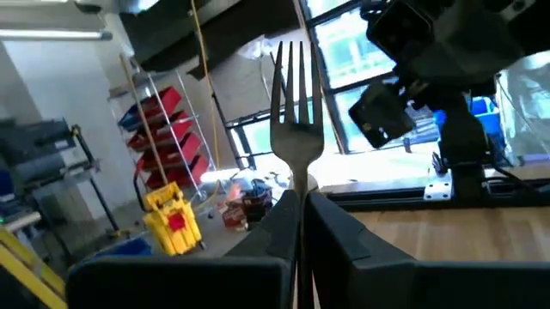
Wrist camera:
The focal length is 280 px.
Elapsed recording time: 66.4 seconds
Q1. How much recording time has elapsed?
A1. 66.4 seconds

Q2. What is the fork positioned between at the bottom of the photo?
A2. The fork is between the two black gripper fingers.

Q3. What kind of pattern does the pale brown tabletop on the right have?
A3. Wood grain

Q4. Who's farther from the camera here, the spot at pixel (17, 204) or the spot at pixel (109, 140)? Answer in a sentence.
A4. I think the spot at pixel (109, 140).

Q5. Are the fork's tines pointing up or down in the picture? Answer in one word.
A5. Up

